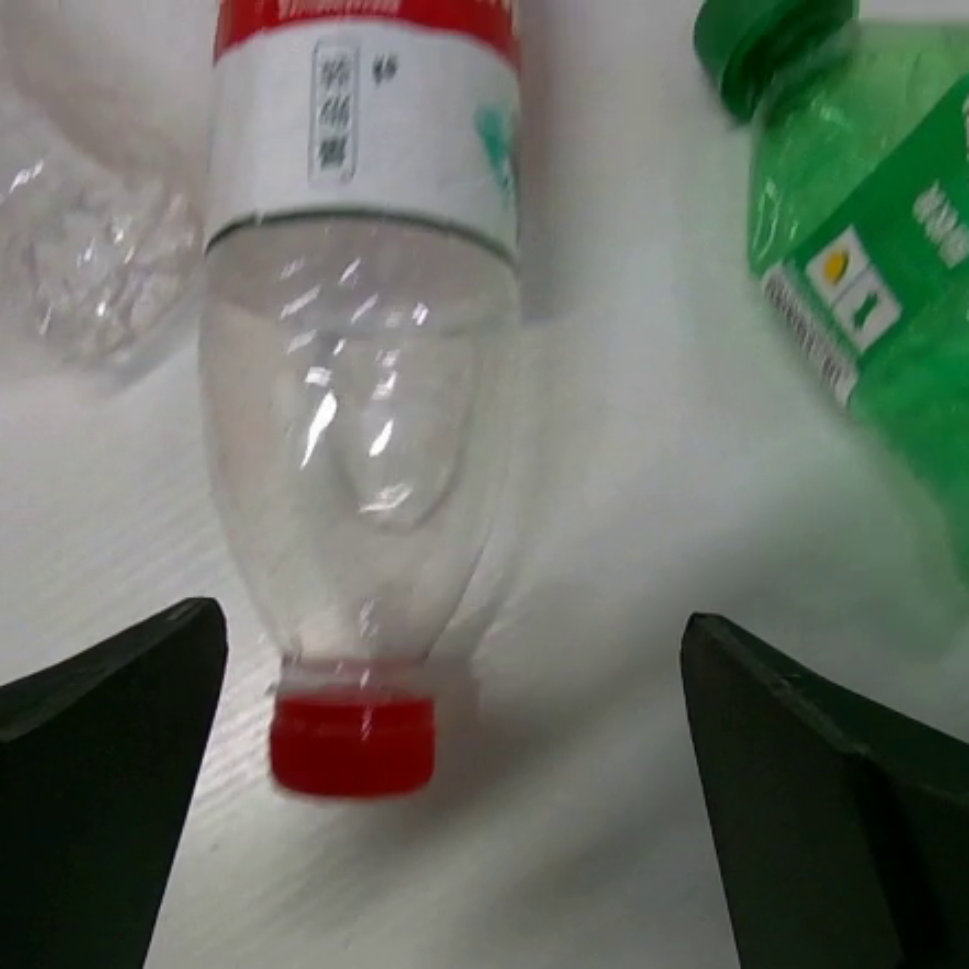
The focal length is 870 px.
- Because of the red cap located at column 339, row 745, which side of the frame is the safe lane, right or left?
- right
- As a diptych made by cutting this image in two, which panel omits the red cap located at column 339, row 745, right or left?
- right
